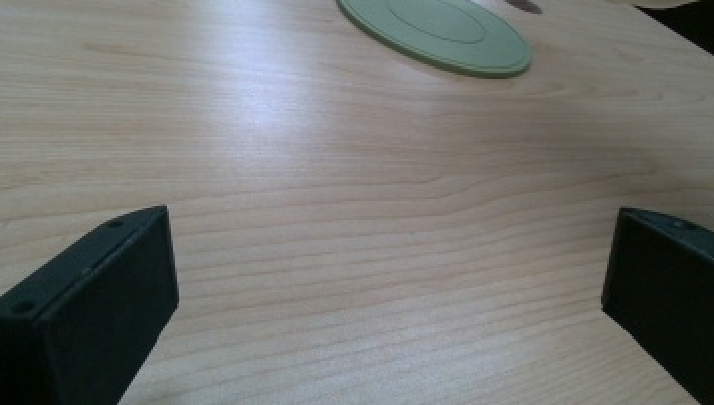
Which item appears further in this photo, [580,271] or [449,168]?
[449,168]

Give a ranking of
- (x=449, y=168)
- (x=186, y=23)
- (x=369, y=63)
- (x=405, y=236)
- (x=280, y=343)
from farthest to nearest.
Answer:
(x=369, y=63) > (x=186, y=23) > (x=449, y=168) > (x=405, y=236) > (x=280, y=343)

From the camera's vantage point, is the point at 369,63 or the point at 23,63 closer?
the point at 23,63

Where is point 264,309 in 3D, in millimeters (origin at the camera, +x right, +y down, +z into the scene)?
(-28, 32, 133)

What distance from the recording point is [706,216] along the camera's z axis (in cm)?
24.7

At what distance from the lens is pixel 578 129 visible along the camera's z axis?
0.913 feet

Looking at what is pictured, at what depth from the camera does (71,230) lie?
0.438 feet

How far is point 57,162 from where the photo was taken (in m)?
0.150

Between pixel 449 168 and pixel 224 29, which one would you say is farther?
pixel 224 29

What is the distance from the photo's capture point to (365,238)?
16.5 cm

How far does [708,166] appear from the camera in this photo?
0.965 ft

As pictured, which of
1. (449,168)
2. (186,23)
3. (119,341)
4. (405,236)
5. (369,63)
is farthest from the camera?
(369,63)

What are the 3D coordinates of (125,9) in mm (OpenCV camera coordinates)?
(-125, -105, 231)

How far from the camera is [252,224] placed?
155 mm

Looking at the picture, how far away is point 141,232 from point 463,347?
0.107m

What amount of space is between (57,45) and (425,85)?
19.1 centimetres

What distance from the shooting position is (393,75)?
0.857ft

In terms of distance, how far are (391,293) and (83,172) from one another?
0.115m

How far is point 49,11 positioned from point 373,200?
0.614 ft

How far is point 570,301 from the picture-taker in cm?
17.1

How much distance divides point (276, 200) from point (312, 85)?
8.8 centimetres

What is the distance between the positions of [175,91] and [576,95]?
0.271m

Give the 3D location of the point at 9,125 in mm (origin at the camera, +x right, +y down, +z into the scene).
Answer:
(-127, -28, 155)
